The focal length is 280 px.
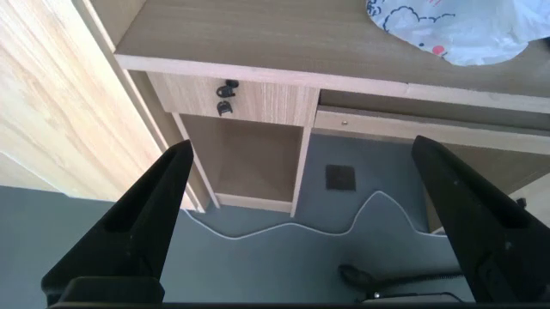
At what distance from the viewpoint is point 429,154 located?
0.115 metres

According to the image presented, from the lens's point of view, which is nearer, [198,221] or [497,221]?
[497,221]

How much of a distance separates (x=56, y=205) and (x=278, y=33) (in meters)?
1.132

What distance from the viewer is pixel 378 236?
105.3 centimetres

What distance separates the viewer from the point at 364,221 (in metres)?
1.077

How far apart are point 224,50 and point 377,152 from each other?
94.2 cm

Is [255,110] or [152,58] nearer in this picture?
[152,58]

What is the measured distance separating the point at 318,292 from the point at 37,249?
39.79 inches

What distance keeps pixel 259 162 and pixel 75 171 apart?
0.573m

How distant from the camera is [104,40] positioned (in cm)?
42.5

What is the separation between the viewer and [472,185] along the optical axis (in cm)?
9.6

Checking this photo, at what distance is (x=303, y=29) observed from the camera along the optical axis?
480 mm

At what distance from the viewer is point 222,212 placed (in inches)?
43.00

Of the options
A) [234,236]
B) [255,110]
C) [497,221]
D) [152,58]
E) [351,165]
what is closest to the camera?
[497,221]

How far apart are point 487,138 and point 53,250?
1339mm

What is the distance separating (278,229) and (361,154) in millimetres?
480

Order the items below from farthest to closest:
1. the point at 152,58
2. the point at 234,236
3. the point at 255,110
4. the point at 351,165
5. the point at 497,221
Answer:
1. the point at 351,165
2. the point at 234,236
3. the point at 255,110
4. the point at 152,58
5. the point at 497,221

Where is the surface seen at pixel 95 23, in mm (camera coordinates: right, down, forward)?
(-259, -201, 402)

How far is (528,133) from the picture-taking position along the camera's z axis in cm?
51.0

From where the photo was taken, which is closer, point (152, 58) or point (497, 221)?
point (497, 221)

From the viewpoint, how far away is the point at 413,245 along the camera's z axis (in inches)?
41.01

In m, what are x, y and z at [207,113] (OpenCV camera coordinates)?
(-0.136, -0.097, 0.562)

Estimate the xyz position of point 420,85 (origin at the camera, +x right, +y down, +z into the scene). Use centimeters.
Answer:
(21.7, -11.6, 42.3)
